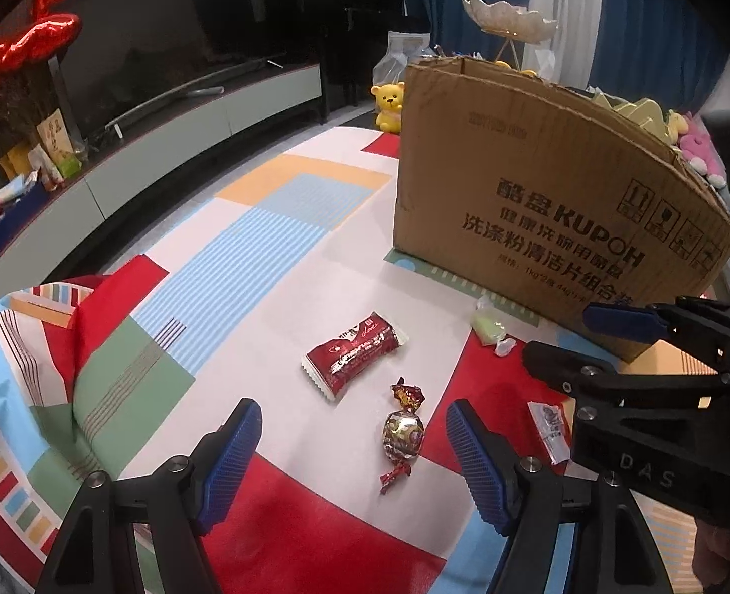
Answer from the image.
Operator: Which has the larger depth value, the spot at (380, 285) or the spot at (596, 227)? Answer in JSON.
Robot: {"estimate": "spot at (380, 285)"}
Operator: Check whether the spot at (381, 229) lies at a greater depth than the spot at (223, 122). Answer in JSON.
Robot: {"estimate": false}
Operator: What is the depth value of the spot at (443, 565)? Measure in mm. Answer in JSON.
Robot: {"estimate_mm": 110}
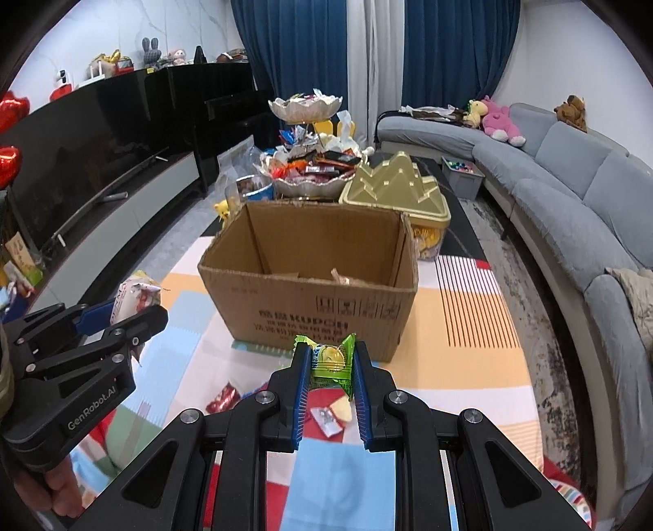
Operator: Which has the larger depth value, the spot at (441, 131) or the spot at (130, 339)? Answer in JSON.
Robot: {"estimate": "spot at (441, 131)"}
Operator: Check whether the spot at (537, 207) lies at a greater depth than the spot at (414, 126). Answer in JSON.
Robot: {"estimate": false}
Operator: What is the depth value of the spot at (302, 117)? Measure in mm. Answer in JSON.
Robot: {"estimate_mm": 525}
